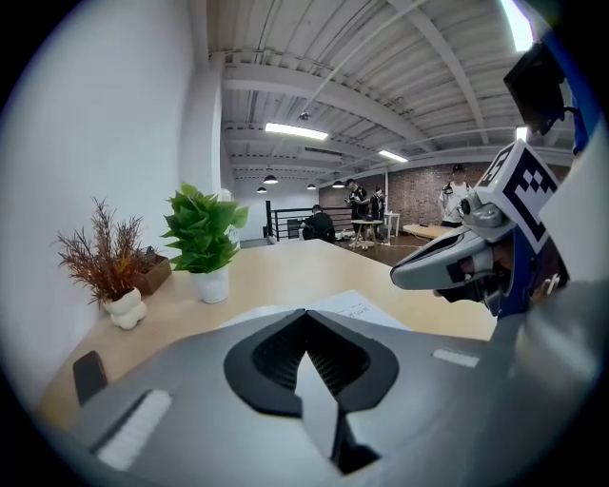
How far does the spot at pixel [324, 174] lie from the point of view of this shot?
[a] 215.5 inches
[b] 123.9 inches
a
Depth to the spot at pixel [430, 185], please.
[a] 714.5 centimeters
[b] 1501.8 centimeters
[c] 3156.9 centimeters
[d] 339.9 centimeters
d
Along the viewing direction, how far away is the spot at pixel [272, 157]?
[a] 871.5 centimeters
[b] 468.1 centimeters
b
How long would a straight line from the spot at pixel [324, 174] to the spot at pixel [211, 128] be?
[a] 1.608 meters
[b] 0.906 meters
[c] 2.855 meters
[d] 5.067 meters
d
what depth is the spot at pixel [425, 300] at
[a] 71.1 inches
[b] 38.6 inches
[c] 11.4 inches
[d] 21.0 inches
c
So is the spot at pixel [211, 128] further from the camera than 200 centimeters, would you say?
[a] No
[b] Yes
a
